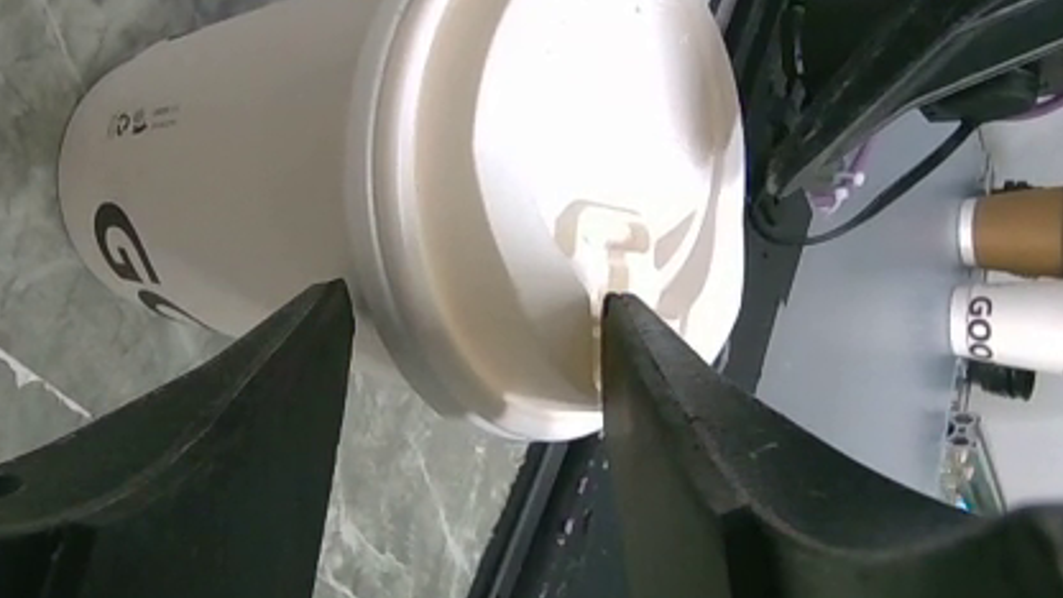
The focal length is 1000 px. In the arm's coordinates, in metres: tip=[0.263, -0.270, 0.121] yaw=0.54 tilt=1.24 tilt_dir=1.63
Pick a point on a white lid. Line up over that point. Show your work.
White lid: at (548, 141)
Going straight down, the gripper lands at: (473, 311)
Offset right in the picture ~ 0.004 m
Offset up in the picture ~ 0.024 m
Picture right, in the arm's axes = (cos(yaw), sin(yaw)) = (cos(0.54), sin(0.54)) = (0.858, 0.514)
Picture up, in the arm's axes = (-sin(yaw), cos(yaw)) = (-0.514, 0.858)
Move = offset right * picture right + offset up * picture up = 0.004 * (0.858, 0.514) + 0.024 * (-0.514, 0.858) = (-0.009, 0.023) m
Target = tip + move = (0.263, -0.270) + (-0.009, 0.023) = (0.254, -0.247) m
Distance to move = sqrt((-0.009)**2 + 0.023**2) = 0.025 m
Lined up already (within 0.02 m)? 0.025 >= 0.02, so no
